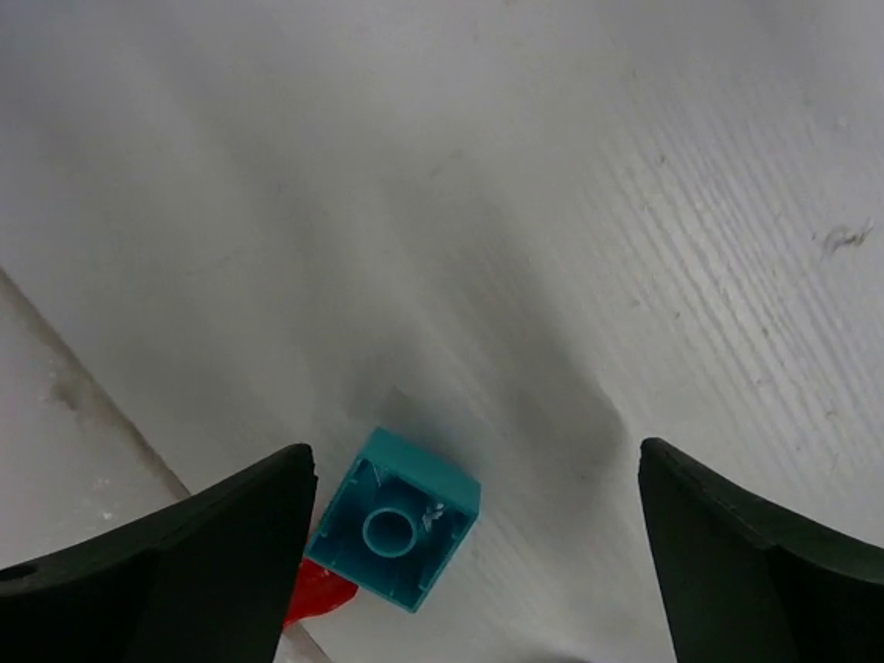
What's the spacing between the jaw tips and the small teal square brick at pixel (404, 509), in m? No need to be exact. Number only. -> 0.02
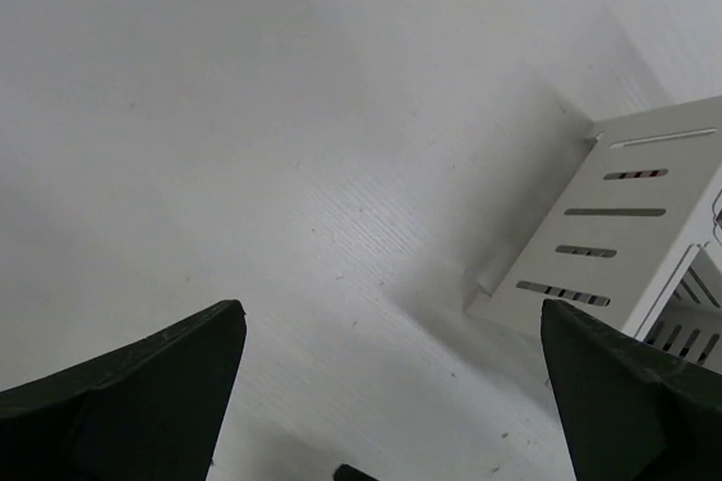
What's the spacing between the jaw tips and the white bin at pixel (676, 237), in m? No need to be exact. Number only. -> 0.18
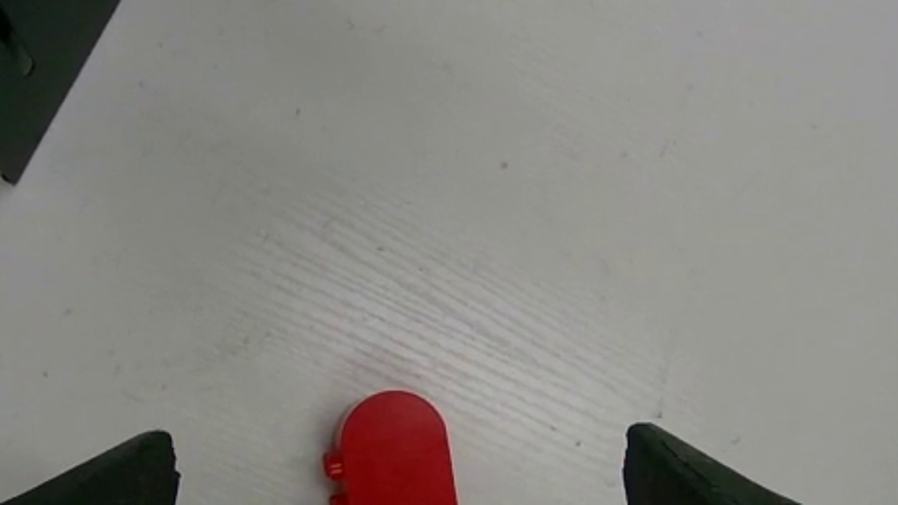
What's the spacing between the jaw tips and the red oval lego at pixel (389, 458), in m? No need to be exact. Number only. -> 0.13
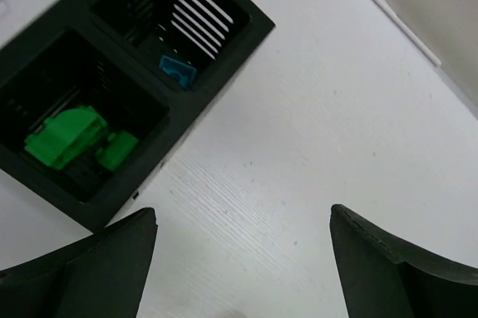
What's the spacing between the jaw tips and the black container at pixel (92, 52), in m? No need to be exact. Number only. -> 0.14
